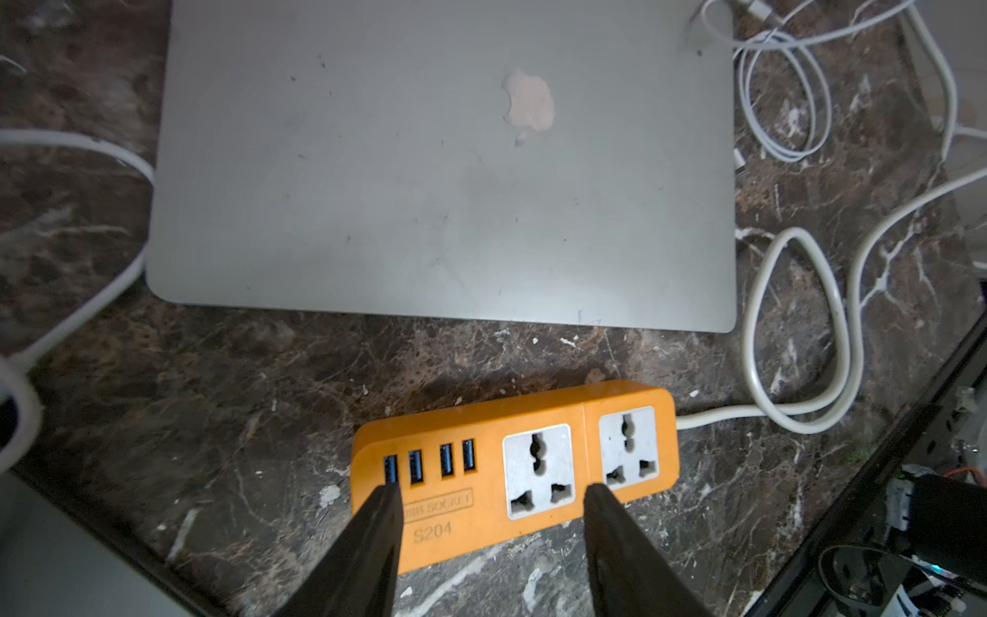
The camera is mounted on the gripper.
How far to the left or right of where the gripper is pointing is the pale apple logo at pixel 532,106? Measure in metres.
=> 0.023 metres right.
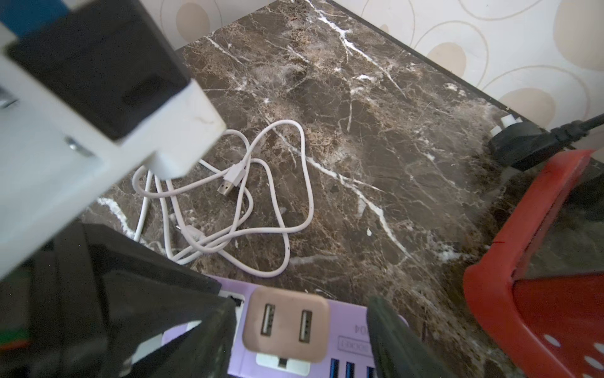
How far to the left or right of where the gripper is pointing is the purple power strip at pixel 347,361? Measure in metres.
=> 0.028 metres right.
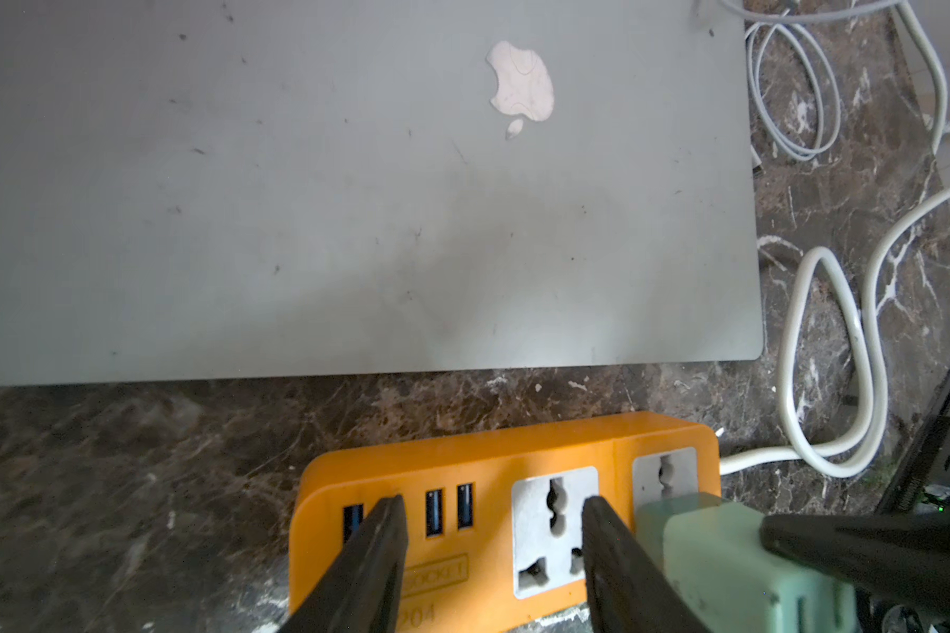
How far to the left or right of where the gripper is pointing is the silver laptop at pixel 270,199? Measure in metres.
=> 0.065 metres left.
